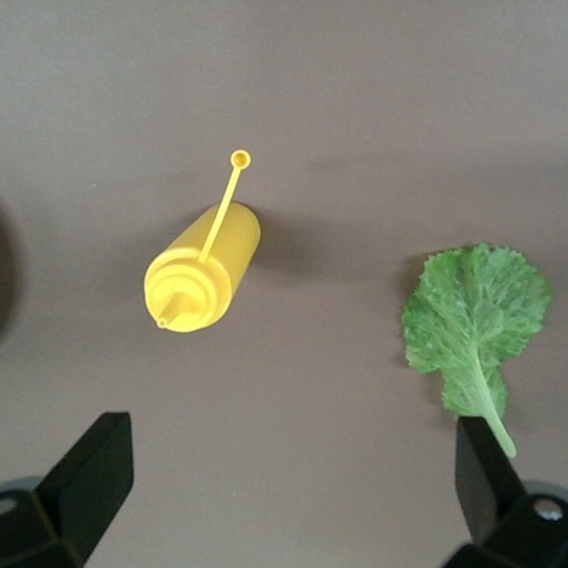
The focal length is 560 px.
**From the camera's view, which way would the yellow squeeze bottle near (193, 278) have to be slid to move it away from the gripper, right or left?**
left

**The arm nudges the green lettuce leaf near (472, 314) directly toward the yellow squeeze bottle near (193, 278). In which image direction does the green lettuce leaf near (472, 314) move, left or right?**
left

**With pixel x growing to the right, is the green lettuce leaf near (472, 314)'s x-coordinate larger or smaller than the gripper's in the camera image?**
larger

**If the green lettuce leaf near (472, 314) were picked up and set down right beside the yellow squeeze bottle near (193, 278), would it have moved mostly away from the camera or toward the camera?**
toward the camera

